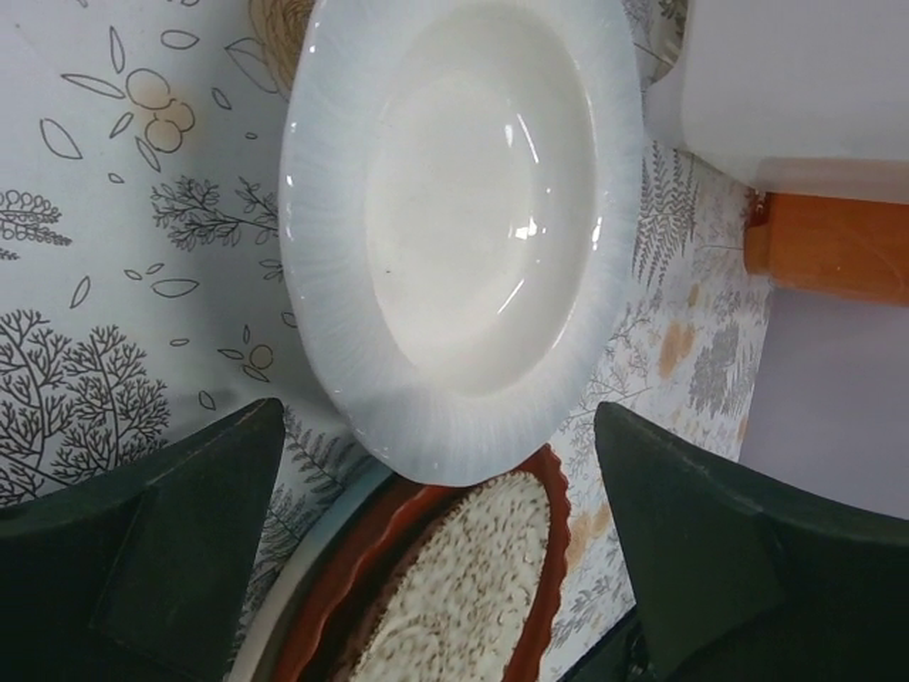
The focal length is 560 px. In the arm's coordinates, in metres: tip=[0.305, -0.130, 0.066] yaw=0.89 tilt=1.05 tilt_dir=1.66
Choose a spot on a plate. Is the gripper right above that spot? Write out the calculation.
Plate: pixel (459, 199)
Where the gripper would land: (404, 403)
Gap right in the picture ≈ 0.054 m
Gap up in the picture ≈ 0.056 m
Picture right, in the arm's axes = (cos(yaw), sin(yaw)) = (cos(0.89), sin(0.89)) = (0.629, 0.777)
Picture up, in the arm's axes = (-sin(yaw), cos(yaw)) = (-0.777, 0.629)
Move = gap right × picture right + gap up × picture up = 0.054 × (0.629, 0.777) + 0.056 × (-0.777, 0.629) = (-0.010, 0.077) m
New position = tip + move = (0.305, -0.130) + (-0.010, 0.077) = (0.295, -0.053) m
Length of the move = √((-0.010)² + 0.077²) = 0.078 m
Lined up (within 0.02 m)? 0.078 ≥ 0.02, so no
